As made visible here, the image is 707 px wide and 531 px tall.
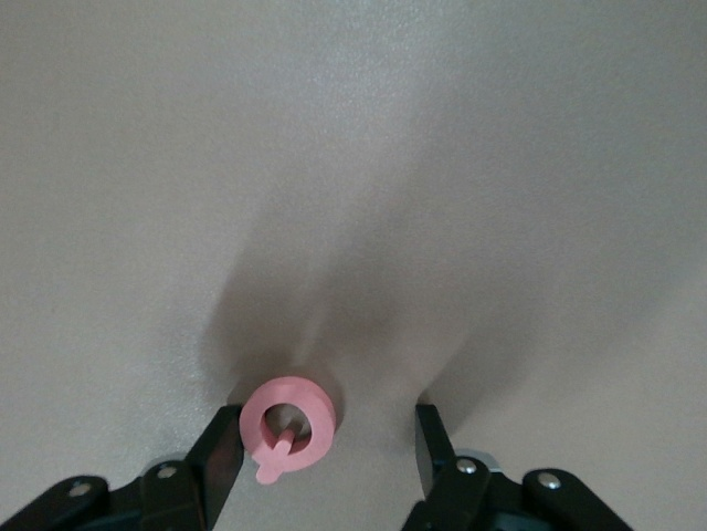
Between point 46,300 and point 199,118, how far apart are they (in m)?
0.084

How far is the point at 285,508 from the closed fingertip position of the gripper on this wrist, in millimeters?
35

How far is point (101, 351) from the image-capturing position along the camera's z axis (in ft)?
0.497

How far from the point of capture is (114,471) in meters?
0.159

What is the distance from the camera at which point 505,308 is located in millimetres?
146

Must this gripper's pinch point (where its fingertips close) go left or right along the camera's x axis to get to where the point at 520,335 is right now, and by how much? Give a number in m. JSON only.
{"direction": "right", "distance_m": 0.068}

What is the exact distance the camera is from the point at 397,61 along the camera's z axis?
13.4 cm

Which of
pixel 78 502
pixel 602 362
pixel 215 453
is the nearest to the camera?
pixel 78 502

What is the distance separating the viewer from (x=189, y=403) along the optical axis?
15.4 cm

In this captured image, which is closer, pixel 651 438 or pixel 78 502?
pixel 78 502

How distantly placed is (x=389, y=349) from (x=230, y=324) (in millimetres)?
56

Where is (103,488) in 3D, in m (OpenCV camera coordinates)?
(-0.062, 0.054, 0.104)

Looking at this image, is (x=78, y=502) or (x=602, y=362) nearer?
(x=78, y=502)

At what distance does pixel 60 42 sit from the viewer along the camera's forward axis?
0.135m

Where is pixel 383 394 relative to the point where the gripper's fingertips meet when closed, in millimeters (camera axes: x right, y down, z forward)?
(21, -15, -12)

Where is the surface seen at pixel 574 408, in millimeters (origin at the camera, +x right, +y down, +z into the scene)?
(78, 51, 152)

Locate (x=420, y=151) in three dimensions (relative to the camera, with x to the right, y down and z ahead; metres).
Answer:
(0.021, -0.038, 0.139)

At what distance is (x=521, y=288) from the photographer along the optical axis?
145 mm

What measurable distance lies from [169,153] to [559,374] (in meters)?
0.153

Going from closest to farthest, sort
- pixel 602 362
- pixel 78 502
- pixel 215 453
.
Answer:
pixel 78 502, pixel 215 453, pixel 602 362

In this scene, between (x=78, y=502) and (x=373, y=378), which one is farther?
(x=373, y=378)

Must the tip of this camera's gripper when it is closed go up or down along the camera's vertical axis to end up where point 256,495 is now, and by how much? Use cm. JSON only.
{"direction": "down", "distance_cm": 2.6}

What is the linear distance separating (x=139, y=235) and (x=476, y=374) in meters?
0.126

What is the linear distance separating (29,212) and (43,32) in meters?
0.058

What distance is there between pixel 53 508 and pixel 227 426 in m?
0.050

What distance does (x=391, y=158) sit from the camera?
139 millimetres

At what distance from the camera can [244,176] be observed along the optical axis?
141 mm
